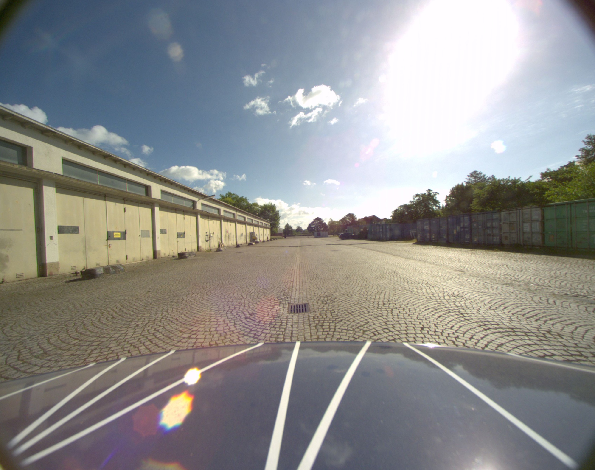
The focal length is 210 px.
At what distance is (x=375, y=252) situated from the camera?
54.1ft

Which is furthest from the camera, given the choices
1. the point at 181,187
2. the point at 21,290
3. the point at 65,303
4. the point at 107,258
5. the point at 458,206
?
the point at 458,206

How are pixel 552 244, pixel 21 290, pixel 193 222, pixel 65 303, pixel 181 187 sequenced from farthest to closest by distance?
pixel 193 222
pixel 181 187
pixel 552 244
pixel 21 290
pixel 65 303

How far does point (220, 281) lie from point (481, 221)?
19138 millimetres

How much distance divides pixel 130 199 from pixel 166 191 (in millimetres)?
3431

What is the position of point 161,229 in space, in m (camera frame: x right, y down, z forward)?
(-9.65, -0.57, 14.69)

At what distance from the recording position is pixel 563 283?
602 centimetres

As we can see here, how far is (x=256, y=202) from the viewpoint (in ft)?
227

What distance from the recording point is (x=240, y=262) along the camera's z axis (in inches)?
482

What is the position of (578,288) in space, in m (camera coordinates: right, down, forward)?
(7.50, 1.37, 5.59)

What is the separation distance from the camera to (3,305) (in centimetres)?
524

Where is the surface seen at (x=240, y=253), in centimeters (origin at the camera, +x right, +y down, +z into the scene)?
(-494, 140, 1769)

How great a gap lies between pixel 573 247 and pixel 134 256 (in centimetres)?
2374

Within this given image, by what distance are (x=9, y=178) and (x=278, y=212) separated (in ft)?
214

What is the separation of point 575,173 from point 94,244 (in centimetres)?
3166

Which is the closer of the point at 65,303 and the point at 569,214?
the point at 65,303

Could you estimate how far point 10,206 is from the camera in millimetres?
7051

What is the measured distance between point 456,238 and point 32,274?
26039mm

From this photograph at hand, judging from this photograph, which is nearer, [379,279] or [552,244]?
[379,279]

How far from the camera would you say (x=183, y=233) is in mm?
17385

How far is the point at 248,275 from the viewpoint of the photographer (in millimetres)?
8427

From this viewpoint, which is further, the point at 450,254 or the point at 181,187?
the point at 181,187

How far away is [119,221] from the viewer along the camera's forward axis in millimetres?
11261
